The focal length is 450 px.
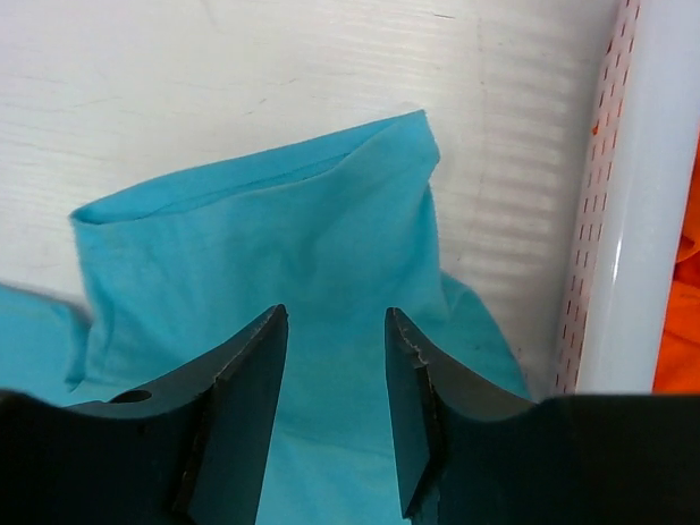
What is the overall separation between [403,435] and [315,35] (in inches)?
6.56

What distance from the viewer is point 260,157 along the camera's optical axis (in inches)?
7.77

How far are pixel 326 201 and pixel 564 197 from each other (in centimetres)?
10.7

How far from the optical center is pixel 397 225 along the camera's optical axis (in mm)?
198

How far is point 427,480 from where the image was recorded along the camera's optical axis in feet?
0.254

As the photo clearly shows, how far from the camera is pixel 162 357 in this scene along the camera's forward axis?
206mm

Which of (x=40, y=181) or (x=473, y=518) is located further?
(x=40, y=181)

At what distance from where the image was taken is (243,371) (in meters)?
0.094

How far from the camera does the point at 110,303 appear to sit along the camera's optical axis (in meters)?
0.204

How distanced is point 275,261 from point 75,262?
9.2cm

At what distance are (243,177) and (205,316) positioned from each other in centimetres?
6.6

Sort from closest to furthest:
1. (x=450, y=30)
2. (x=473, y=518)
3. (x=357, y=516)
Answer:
1. (x=473, y=518)
2. (x=450, y=30)
3. (x=357, y=516)

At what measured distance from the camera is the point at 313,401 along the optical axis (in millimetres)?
209

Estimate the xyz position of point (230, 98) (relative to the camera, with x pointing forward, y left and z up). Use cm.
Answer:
(19.5, 5.2, 7.2)

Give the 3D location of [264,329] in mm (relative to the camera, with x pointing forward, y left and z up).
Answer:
(119, 23, -18)

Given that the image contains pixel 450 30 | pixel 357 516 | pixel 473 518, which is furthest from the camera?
pixel 357 516

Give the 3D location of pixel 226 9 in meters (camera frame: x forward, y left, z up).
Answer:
(0.191, 0.053, 0.109)

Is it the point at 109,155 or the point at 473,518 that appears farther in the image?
the point at 109,155

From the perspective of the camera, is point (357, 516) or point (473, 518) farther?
point (357, 516)

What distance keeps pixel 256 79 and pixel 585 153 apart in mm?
149

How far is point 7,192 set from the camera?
19.9 cm

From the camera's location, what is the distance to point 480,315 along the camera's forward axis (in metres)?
0.204

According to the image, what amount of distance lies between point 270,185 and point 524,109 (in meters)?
0.117
